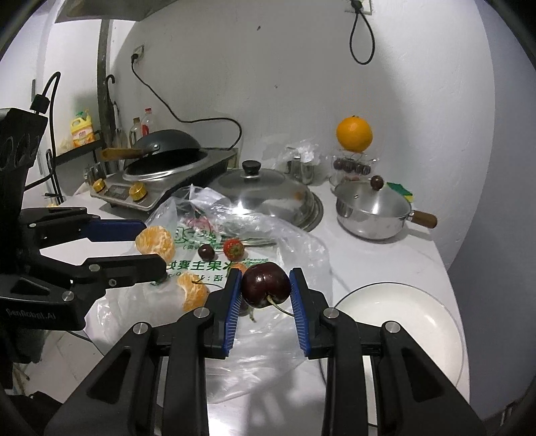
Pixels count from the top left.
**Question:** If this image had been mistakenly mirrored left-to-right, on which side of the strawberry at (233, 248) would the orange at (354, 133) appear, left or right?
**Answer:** Left.

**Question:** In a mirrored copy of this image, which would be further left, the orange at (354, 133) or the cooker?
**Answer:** The orange.

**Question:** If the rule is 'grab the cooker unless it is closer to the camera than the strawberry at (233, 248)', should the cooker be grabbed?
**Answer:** Yes.

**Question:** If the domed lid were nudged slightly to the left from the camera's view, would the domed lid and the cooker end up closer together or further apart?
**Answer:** Closer together.

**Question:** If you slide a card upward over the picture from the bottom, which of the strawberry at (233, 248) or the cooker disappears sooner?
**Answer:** The strawberry.

